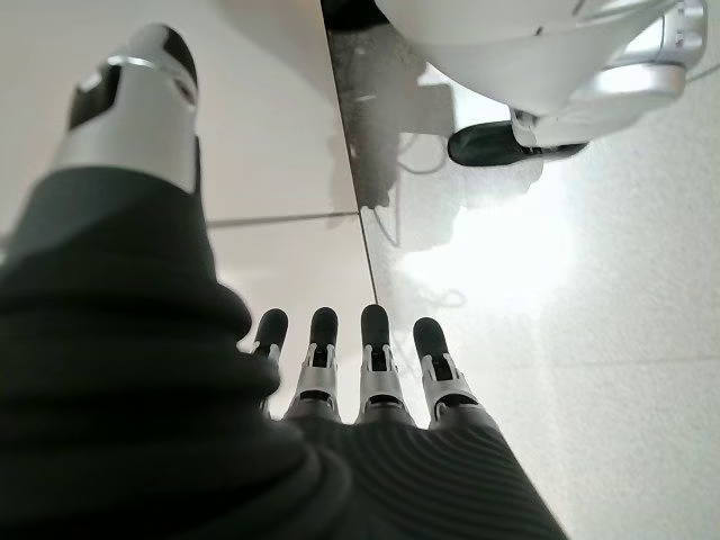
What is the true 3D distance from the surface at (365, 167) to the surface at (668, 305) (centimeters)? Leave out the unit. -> 48.7
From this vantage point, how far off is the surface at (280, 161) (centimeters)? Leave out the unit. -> 31.6
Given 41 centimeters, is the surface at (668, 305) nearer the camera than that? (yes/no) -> No.
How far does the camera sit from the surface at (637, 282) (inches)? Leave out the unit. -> 20.5
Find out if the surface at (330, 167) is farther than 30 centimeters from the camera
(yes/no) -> Yes.
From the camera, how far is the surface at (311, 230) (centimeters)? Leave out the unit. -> 36.0
